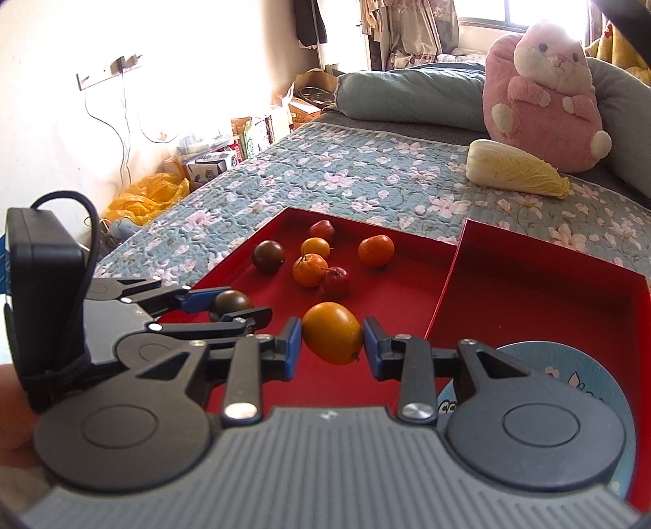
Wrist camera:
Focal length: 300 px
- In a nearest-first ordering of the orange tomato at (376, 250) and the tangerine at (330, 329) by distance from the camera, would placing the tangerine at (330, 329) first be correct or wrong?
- correct
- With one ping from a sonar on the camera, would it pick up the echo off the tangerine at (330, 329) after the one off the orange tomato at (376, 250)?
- no
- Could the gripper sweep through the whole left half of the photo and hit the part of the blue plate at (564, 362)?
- no
